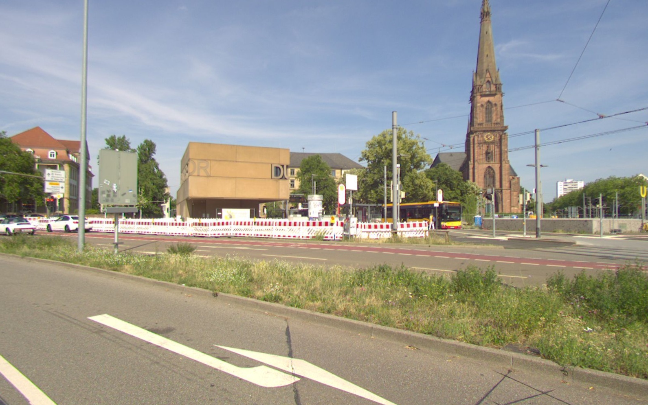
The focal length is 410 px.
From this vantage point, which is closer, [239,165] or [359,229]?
[359,229]

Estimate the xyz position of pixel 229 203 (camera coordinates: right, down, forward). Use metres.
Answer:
(-9.25, 0.06, 39.50)

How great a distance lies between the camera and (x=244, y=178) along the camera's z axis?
3664 centimetres

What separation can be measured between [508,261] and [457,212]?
1145 inches

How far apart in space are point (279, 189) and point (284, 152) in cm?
340

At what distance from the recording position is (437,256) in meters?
14.5

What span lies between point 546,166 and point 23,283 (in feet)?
95.0

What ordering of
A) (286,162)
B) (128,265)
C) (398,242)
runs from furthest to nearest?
1. (286,162)
2. (398,242)
3. (128,265)

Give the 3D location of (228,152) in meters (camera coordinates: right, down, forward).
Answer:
(-8.53, -4.33, 36.17)

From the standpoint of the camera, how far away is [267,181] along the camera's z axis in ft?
123

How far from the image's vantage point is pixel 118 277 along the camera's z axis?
28.8 feet

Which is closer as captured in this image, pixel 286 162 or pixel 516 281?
pixel 516 281

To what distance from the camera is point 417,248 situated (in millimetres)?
18002

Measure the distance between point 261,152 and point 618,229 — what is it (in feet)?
111

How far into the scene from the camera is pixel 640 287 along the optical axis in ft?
17.2

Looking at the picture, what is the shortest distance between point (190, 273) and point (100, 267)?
2.48 meters

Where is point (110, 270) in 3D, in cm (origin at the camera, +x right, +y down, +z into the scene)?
(-504, 155, 952)

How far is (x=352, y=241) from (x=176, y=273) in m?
12.3

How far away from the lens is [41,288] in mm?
8005

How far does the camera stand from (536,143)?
90.4 feet

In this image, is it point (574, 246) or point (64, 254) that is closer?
point (64, 254)

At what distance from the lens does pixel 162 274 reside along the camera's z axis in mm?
8701

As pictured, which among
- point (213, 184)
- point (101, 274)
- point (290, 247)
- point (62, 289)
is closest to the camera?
point (62, 289)
